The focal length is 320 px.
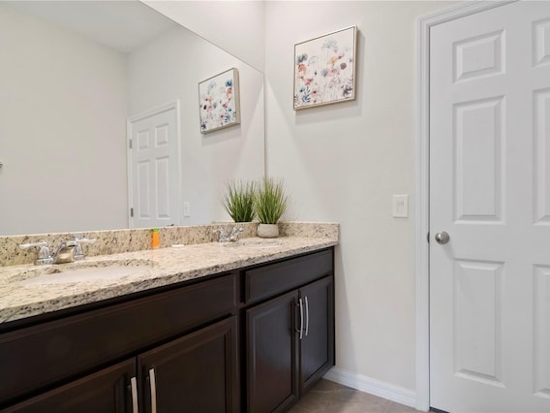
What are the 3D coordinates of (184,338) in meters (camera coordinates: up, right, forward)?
(-0.42, -0.29, 1.03)

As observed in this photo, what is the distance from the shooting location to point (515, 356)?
1.45 m

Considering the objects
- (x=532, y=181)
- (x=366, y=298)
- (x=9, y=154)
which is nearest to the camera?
(x=9, y=154)

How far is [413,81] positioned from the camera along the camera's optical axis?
66.5 inches

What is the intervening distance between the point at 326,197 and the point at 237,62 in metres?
1.06

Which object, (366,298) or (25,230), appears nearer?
(25,230)

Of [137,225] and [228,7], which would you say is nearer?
[137,225]

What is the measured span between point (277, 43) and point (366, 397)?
7.61 ft

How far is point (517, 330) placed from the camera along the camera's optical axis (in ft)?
4.75

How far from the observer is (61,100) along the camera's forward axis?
1318 mm

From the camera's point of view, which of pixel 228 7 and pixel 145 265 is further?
pixel 228 7

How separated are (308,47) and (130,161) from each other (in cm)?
129

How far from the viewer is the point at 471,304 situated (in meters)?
1.55

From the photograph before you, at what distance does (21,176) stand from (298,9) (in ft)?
6.06

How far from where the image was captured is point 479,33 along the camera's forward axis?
59.7 inches

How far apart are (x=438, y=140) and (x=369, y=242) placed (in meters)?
0.67

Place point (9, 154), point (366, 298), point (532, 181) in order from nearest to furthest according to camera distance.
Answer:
point (9, 154) → point (532, 181) → point (366, 298)

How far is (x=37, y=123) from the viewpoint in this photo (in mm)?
1250

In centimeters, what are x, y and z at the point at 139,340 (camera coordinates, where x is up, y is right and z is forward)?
(-38, -38, 92)

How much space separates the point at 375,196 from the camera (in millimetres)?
1813

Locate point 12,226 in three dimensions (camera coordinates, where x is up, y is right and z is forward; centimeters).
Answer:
(-7, -94, 118)

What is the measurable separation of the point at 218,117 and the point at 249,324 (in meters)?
1.30

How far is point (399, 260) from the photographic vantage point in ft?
5.72
